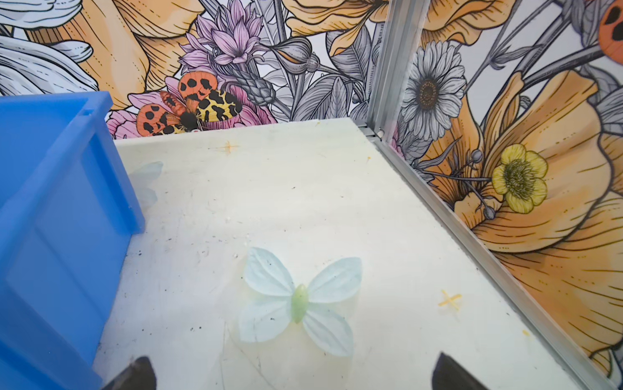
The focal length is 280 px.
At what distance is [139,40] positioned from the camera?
343mm

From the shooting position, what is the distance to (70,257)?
154 mm

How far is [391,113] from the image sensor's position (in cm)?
47.4

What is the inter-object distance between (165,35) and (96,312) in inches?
12.33

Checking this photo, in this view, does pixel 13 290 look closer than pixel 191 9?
Yes

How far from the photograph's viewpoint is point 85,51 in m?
0.335

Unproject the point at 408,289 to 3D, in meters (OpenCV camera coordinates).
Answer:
(0.081, 0.076, 0.242)

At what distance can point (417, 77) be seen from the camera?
42.0 centimetres

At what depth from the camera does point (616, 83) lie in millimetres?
226

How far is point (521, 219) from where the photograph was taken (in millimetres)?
307

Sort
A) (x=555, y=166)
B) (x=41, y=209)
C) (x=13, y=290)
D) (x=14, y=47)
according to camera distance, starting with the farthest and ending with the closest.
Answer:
(x=14, y=47)
(x=555, y=166)
(x=41, y=209)
(x=13, y=290)

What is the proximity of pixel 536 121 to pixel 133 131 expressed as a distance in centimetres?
49.1

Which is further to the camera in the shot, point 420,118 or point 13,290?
point 420,118

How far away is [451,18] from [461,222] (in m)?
0.234

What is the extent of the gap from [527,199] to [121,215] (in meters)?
0.393

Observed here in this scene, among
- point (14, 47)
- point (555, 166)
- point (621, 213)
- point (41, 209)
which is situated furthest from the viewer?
point (14, 47)

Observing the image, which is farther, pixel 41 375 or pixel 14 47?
pixel 14 47

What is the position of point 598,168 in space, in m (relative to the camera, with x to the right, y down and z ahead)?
(0.230, -0.020, 0.241)

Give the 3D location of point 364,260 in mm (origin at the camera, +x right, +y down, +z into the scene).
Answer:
(48, 57, 261)

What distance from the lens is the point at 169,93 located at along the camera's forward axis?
0.389 metres

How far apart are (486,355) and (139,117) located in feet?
1.546

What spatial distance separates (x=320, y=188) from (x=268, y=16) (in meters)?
0.225

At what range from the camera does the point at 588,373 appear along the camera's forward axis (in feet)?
0.798
